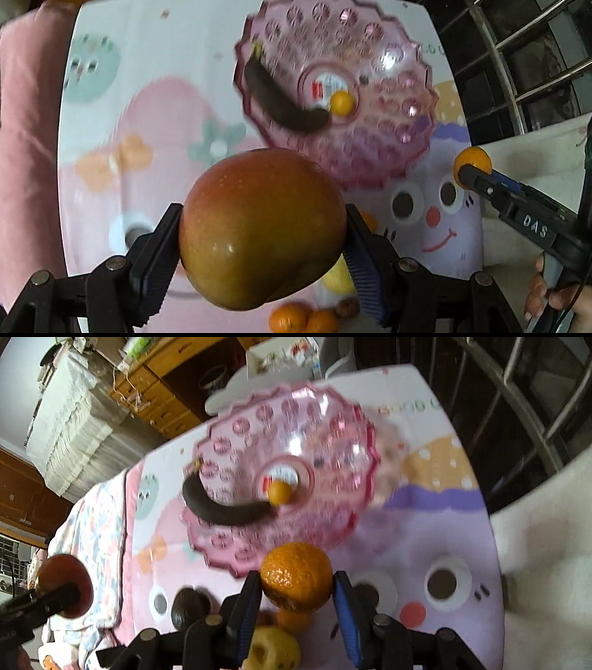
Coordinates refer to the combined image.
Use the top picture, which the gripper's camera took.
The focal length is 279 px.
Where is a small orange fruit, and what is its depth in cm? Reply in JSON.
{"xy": [341, 102], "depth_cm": 34.5}
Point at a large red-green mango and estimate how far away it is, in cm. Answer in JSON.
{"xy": [260, 229], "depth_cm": 8.2}
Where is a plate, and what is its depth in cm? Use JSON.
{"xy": [350, 21], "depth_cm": 36.9}
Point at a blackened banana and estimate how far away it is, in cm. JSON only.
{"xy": [283, 102], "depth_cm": 29.5}
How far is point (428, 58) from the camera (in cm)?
42.8
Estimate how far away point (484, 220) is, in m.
0.366
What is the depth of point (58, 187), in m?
0.301
